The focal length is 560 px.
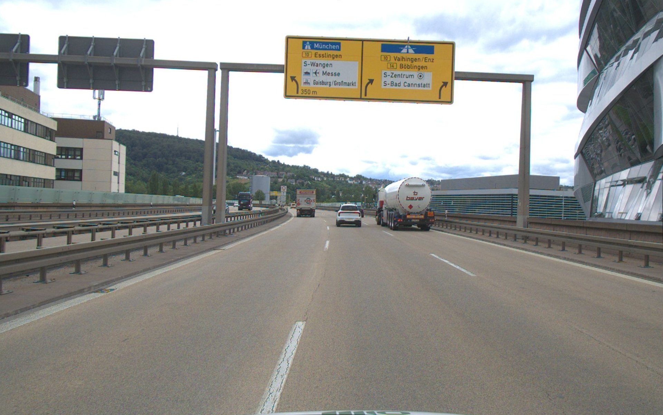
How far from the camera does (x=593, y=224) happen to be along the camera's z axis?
19407 mm

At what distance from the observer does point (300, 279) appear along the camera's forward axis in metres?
11.6

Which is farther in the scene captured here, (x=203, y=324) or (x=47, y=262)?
(x=47, y=262)

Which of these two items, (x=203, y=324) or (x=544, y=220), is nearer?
(x=203, y=324)

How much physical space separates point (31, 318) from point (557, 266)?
1237 cm

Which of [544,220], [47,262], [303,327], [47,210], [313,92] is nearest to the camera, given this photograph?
[303,327]

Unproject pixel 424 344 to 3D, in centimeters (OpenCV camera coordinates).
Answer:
(98, 149, 623)

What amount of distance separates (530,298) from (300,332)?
463 cm

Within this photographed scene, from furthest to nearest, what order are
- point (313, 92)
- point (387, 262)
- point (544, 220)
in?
point (313, 92) → point (544, 220) → point (387, 262)

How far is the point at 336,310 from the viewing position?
8.28 meters

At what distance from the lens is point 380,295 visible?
961 cm

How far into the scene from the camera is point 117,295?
9.57m

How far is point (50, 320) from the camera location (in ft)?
24.5

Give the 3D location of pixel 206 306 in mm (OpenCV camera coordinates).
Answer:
(-1991, 1488, 8508)

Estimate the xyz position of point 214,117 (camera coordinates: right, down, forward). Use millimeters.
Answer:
(-5869, -3951, 26772)

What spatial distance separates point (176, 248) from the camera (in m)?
18.0

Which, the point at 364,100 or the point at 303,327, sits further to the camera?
the point at 364,100

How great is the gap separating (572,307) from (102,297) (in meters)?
7.57

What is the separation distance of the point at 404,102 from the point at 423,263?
41.6ft

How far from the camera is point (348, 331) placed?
6.90 meters

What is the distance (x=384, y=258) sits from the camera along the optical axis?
53.7 ft

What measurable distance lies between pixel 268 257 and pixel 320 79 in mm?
12050

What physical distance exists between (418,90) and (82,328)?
70.8ft
